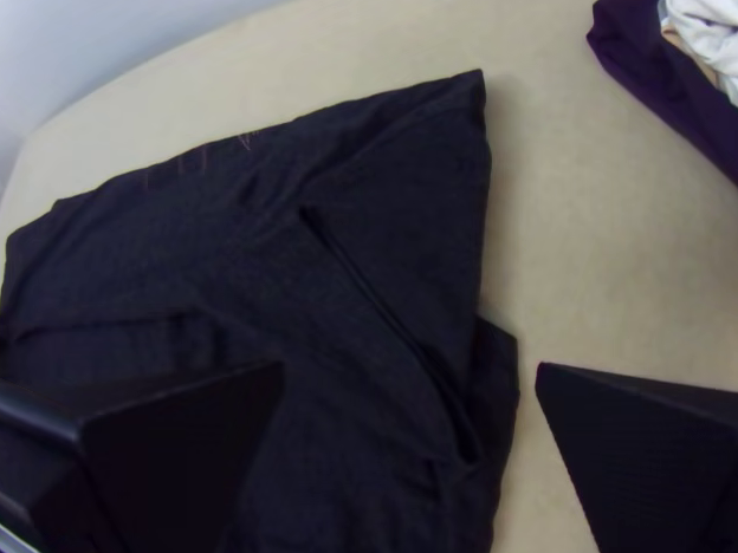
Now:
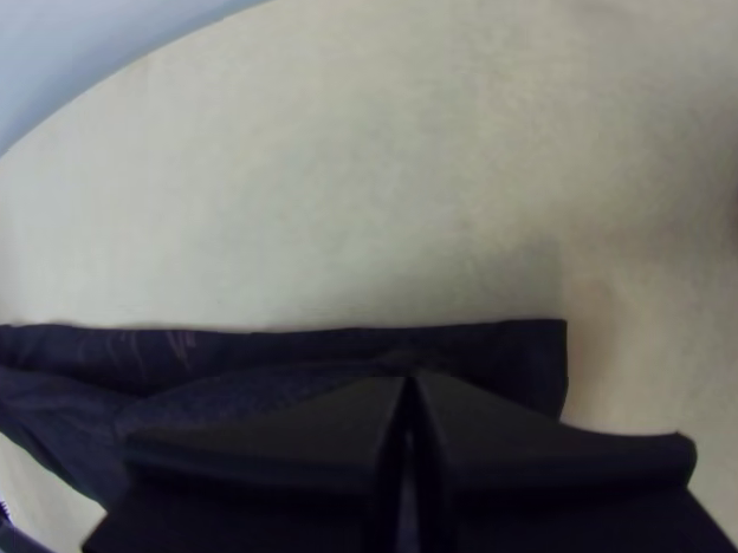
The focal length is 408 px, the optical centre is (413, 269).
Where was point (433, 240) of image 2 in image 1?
[414, 66]
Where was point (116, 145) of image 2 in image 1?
[213, 61]
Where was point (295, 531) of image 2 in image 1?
on the gripper
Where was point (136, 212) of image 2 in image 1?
[225, 87]
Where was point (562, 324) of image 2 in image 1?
[479, 73]
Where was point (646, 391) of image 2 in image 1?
[544, 121]
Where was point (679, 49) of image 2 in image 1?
out of view
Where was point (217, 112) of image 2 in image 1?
[294, 36]
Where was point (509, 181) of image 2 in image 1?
[453, 43]
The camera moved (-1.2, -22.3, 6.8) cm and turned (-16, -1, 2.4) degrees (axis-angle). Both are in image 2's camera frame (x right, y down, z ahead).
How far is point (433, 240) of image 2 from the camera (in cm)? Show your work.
Same point in image 1: (414, 66)
Lens distortion: too large to triangulate
Depth by eye: about 17.0 cm
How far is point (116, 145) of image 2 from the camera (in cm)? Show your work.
Same point in image 1: (213, 61)
Lens distortion: too large to triangulate
Depth by eye: about 22.5 cm
